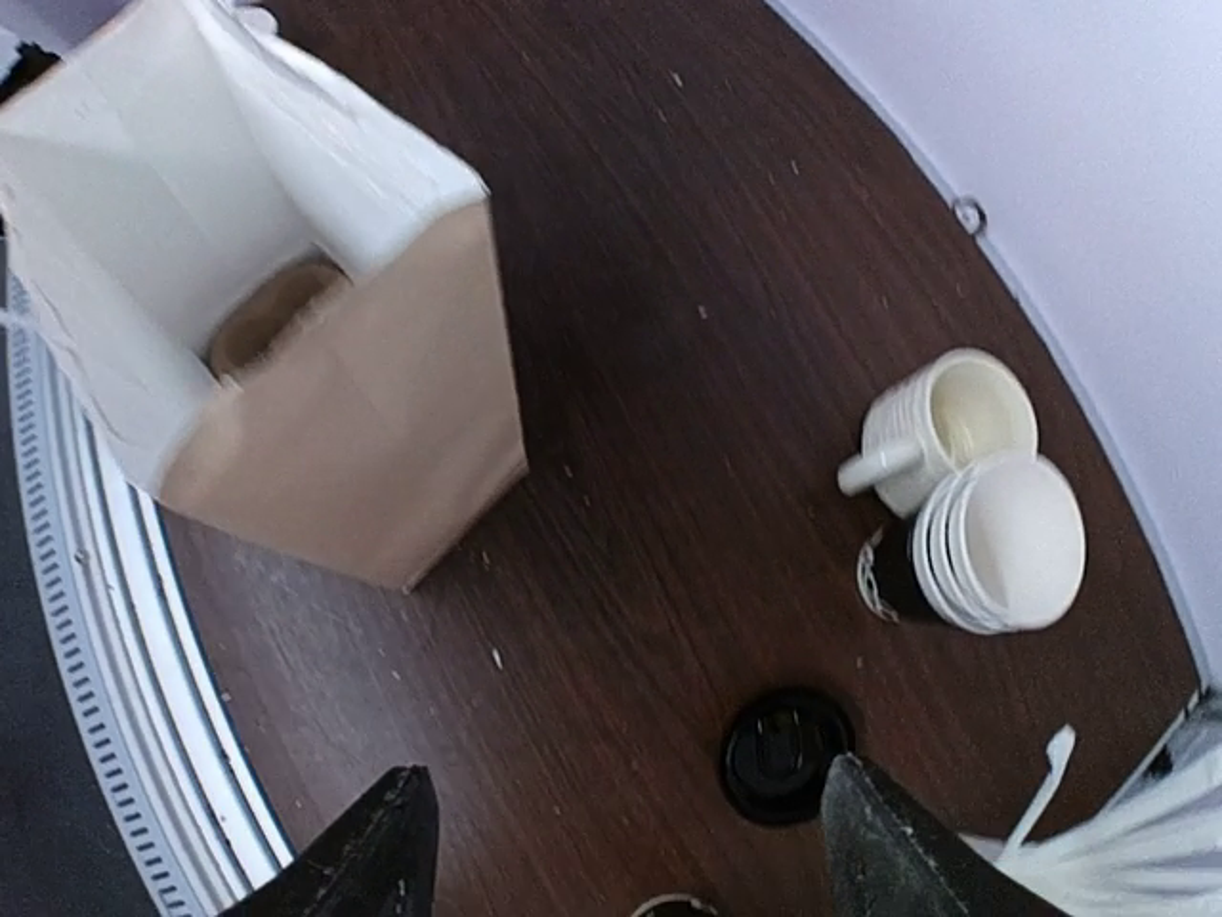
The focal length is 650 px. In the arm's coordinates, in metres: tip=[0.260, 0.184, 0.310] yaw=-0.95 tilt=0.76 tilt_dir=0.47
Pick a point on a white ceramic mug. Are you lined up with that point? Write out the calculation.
White ceramic mug: at (957, 411)
Spot straight below the gripper: (566, 706)
Error right in the image: about 0.257 m
Error up in the image: about 0.174 m
Image right, in the arm's axes = (cos(yaw), sin(yaw)) = (cos(-0.95), sin(-0.95)) = (0.582, -0.813)
Image up, in the arm's axes = (-sin(yaw), cos(yaw)) = (0.813, 0.582)
Move = error right * image right + error up * image up = 0.257 * (0.582, -0.813) + 0.174 * (0.813, 0.582) = (0.291, -0.108) m
Target = tip + move = (0.260, 0.184) + (0.291, -0.108) = (0.551, 0.076) m
Length of the move = sqrt(0.291^2 + (-0.108)^2) = 0.310 m
Lined up (within 0.02 m)? 0.310 >= 0.02, so no
